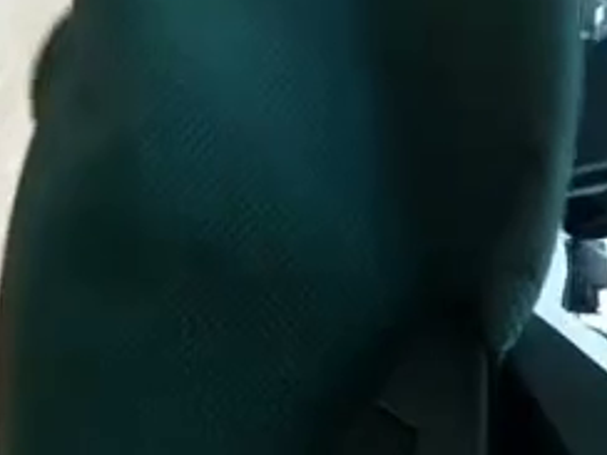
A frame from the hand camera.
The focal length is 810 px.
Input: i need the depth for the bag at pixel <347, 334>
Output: about 10.5cm
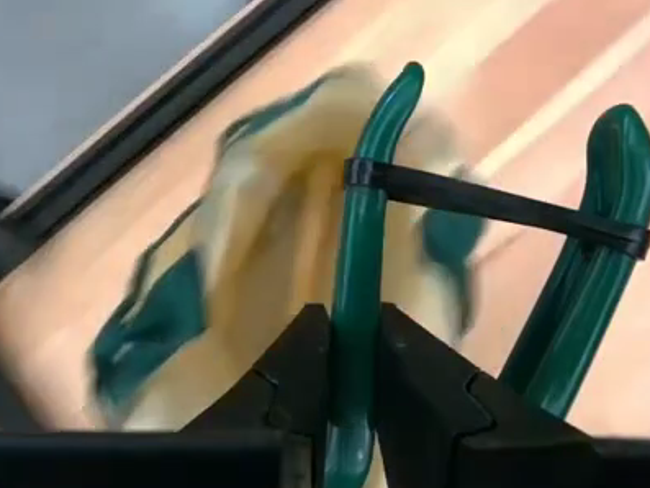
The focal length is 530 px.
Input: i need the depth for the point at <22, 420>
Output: about 29.4cm
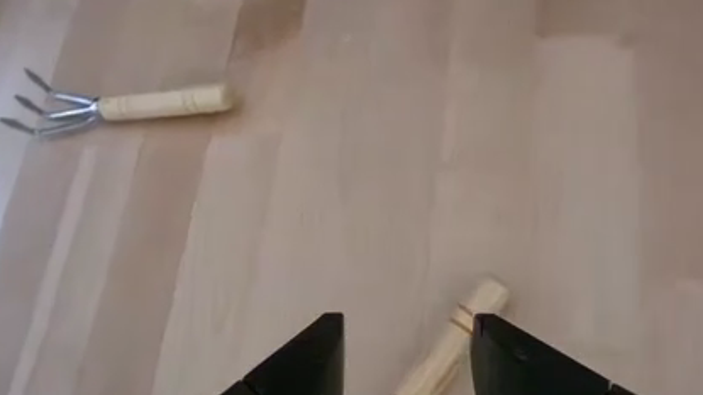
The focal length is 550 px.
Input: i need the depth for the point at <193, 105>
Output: about 34.2cm
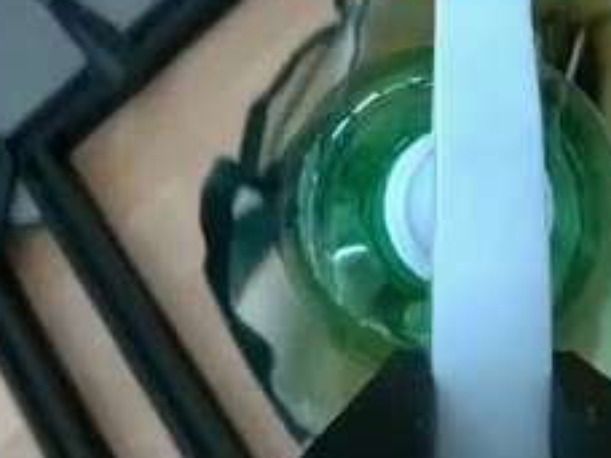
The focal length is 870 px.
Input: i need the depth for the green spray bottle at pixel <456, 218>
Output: about 10.1cm
